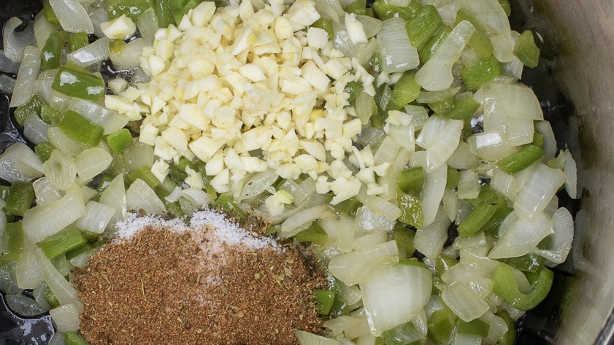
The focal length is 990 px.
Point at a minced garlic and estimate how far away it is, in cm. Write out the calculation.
Position in the image: (252, 98)
Edge pixels: (142, 67), (361, 125)
Span in the image = √((361 - 142)² + (125 - 67)²) = 227 px
Real span ≈ 7.1 cm
Distance from the camera = focal length × real span / span in the image = 990 × 7.1 / 227 = 31.0 cm
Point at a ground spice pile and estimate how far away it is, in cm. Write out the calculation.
Position in the image: (196, 308)
Edge pixels: (79, 294), (319, 320)
Span in the image = √((319 - 79)² + (320 - 294)²) = 241 px
Real span ≈ 7.5 cm
Distance from the camera = focal length × real span / span in the image = 990 × 7.5 / 241 = 30.8 cm
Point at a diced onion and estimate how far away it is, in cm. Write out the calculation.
Position in the image: (395, 295)
Edge pixels: (367, 318), (426, 269)
Span in the image = √((426 - 367)² + (318 - 269)²) = 77 px
Real span ≈ 2.4 cm
Distance from the camera = focal length × real span / span in the image = 990 × 2.4 / 77 = 30.9 cm
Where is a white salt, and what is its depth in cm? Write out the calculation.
Position in the image: (201, 226)
Edge pixels: (119, 222), (278, 245)
Span in the image = √((278 - 119)² + (245 - 222)²) = 161 px
Real span ≈ 5.1 cm
Distance from the camera = focal length × real span / span in the image = 990 × 5.1 / 161 = 31.4 cm
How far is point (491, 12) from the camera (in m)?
0.32
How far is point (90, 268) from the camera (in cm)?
31.4
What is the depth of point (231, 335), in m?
0.31
